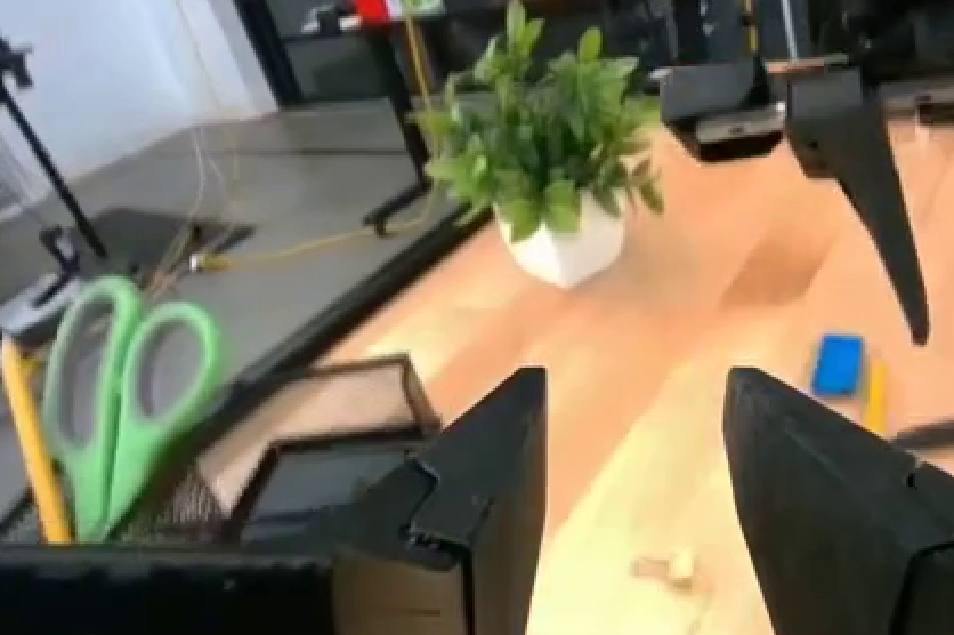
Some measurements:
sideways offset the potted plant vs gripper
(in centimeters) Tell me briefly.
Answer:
2.1cm left, roughly.
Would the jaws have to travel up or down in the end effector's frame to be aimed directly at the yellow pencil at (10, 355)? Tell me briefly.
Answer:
It's down in the gripper's frame.
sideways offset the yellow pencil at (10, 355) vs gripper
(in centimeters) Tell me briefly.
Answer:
22.5cm left, roughly.
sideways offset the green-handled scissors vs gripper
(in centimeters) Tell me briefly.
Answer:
17.3cm left, roughly.
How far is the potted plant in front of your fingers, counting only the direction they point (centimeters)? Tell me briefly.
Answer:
Approximately 37.0cm.
